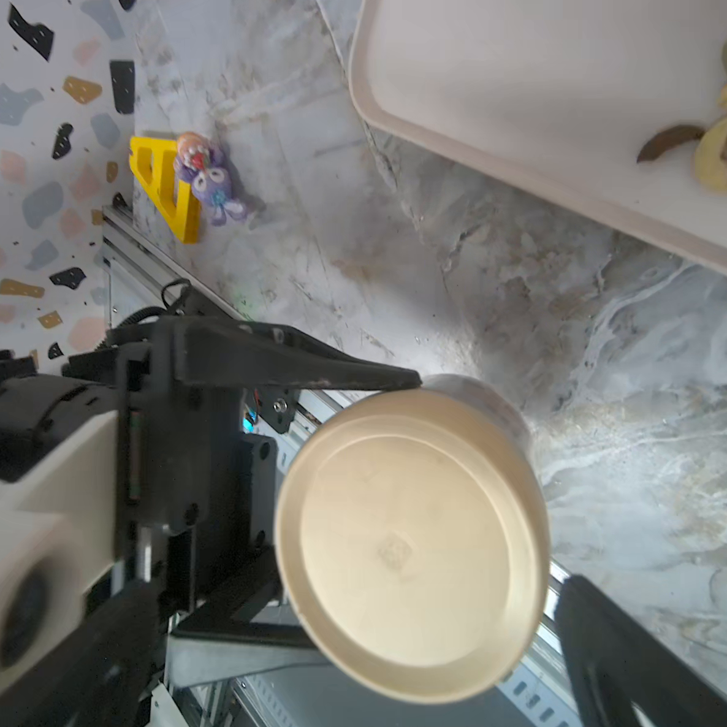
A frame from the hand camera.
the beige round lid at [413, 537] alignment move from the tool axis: Right: 14mm, up: 1mm
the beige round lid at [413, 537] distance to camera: 109mm
